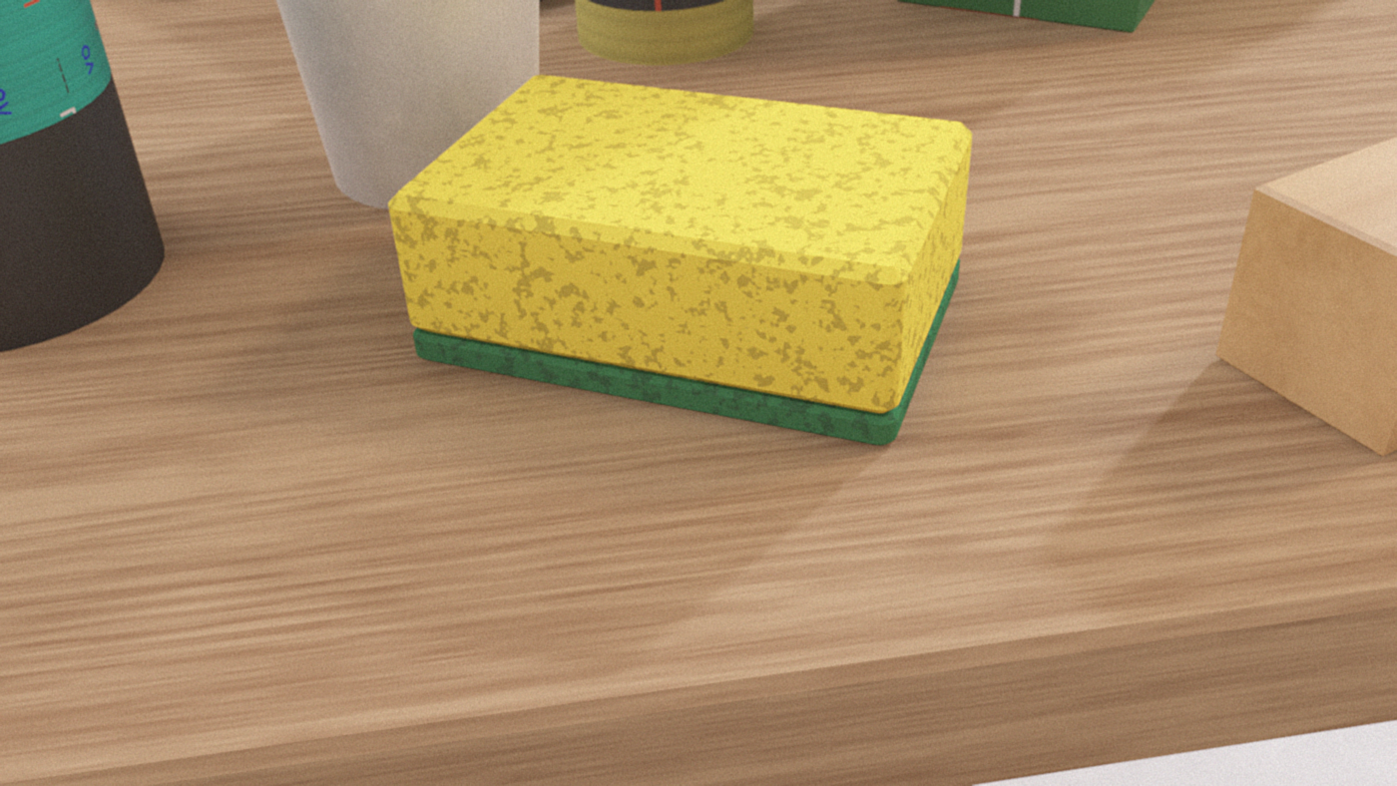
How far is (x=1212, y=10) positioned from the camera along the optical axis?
381mm

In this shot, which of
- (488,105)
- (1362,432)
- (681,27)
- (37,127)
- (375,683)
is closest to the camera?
(375,683)

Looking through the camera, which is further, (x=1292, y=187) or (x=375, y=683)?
(x=1292, y=187)

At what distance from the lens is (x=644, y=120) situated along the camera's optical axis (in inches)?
9.81

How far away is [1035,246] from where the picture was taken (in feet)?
0.90

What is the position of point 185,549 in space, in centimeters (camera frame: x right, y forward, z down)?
(-8.0, 20.5, 2.4)

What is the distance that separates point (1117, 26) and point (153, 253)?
0.26 metres

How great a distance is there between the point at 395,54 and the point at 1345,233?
0.592ft

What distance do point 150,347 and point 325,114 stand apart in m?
0.07

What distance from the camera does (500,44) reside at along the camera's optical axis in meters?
0.28

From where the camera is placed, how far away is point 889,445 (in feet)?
0.72

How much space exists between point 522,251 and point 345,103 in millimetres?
83

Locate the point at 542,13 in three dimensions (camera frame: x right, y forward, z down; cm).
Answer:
(-4.7, 39.7, -11.4)

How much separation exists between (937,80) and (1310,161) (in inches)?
3.68

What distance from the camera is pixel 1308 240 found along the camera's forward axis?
21.2 cm

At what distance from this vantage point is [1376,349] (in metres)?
0.21

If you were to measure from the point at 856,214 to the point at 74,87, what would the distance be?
0.15 m

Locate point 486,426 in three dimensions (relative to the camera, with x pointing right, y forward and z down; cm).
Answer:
(-3.7, 22.9, 0.6)

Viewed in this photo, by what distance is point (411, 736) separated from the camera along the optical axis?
0.17 m

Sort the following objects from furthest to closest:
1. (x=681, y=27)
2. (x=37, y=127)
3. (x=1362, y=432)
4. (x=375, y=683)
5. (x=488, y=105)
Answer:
(x=681, y=27) > (x=488, y=105) > (x=37, y=127) > (x=1362, y=432) > (x=375, y=683)

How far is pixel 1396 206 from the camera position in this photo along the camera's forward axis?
0.21 meters

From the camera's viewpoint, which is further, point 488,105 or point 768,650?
point 488,105
